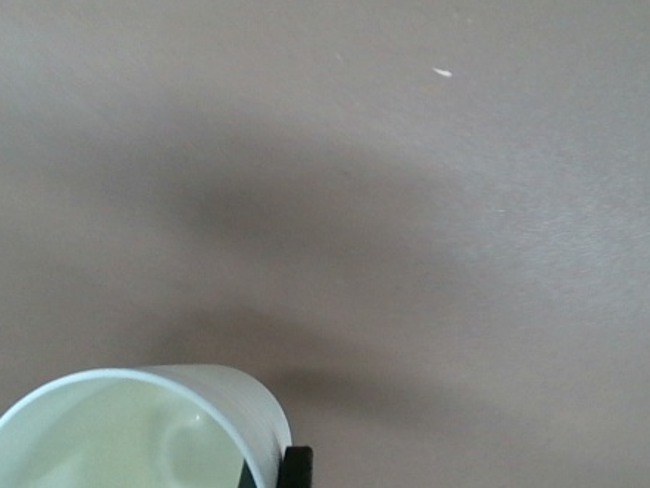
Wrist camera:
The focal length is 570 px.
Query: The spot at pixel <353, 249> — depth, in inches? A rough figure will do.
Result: About 9 inches.
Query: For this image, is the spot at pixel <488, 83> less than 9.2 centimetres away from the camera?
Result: nope
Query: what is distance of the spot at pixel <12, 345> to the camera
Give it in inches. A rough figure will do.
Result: Roughly 10 inches.
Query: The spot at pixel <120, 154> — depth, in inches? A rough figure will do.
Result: Maybe 9 inches.
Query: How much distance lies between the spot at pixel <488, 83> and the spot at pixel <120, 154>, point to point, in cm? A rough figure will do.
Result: Estimated: 15 centimetres.
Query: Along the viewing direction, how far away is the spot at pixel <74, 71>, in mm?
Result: About 232 millimetres from the camera.
